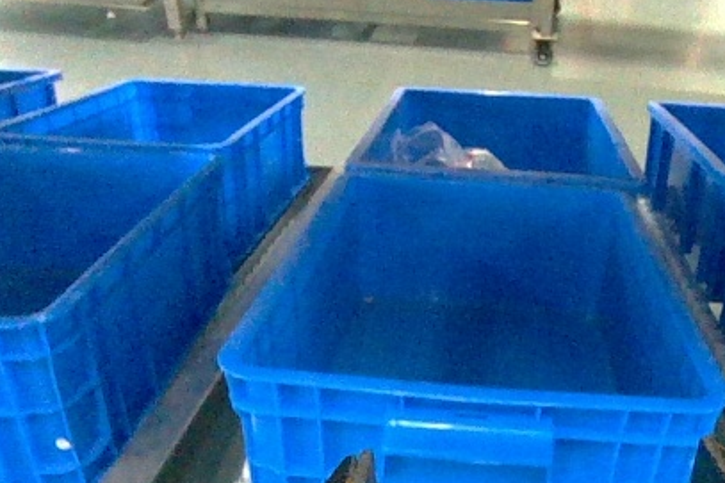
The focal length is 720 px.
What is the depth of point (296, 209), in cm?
113.5
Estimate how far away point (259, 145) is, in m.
1.010
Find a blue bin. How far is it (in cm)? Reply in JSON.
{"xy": [553, 405], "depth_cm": 42.3}
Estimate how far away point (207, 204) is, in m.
0.803
